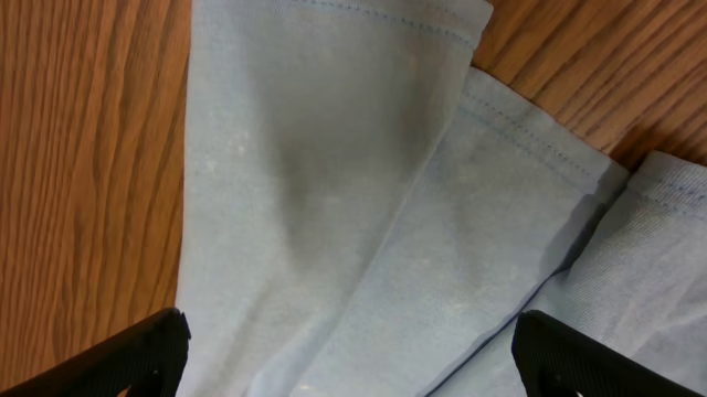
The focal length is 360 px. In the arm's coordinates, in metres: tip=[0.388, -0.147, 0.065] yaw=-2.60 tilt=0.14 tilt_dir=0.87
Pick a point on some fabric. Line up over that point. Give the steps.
Fabric: at (396, 196)
Where the gripper would land: (372, 205)
Gap right in the image ~ 0.010 m
Gap up in the image ~ 0.005 m
Image right, in the arm's axes = (cos(yaw), sin(yaw)) = (cos(-2.60), sin(-2.60)) = (-0.857, -0.516)
Image up, in the arm's axes = (-sin(yaw), cos(yaw)) = (0.516, -0.857)
Move = gap right * image right + gap up * image up = 0.010 * (-0.857, -0.516) + 0.005 * (0.516, -0.857) = (-0.006, -0.009) m
New position = tip + move = (0.388, -0.147) + (-0.006, -0.009) = (0.382, -0.156) m
Length of the move = sqrt((-0.006)**2 + (-0.009)**2) = 0.011 m
Lined up already (within 0.02 m)? 0.011 < 0.02, so yes
